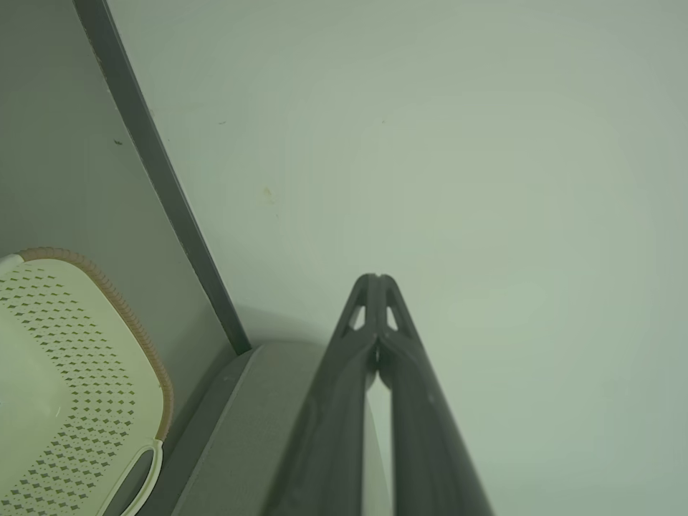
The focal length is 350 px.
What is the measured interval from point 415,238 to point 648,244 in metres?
0.39

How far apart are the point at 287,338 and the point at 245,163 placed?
39.6 centimetres

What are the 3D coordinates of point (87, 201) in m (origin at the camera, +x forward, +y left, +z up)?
(0.547, 0.385, 0.085)

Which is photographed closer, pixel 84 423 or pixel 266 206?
pixel 84 423

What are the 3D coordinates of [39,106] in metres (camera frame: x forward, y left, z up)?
(0.483, 0.406, 0.202)

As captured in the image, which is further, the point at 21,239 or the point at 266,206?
the point at 266,206

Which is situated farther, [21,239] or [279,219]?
[279,219]

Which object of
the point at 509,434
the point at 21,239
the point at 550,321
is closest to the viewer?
the point at 21,239

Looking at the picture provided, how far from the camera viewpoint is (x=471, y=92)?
492 mm

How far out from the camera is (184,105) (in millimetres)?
589

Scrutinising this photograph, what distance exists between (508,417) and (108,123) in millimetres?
1007

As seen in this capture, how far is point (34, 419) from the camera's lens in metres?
0.44

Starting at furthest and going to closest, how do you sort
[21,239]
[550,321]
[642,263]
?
1. [550,321]
2. [642,263]
3. [21,239]

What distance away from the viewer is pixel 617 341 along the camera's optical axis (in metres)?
0.62

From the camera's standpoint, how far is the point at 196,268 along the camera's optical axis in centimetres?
75.2

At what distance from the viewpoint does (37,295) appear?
388 millimetres

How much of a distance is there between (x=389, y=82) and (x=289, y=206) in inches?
10.38

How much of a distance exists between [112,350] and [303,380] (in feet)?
1.31

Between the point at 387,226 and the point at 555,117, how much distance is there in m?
0.30

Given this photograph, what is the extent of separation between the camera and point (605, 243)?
0.54 metres

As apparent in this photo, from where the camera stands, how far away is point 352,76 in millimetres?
518

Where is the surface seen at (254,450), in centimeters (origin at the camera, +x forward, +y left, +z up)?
(61.6, 16.0, -34.6)

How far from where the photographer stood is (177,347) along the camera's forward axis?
2.323 ft
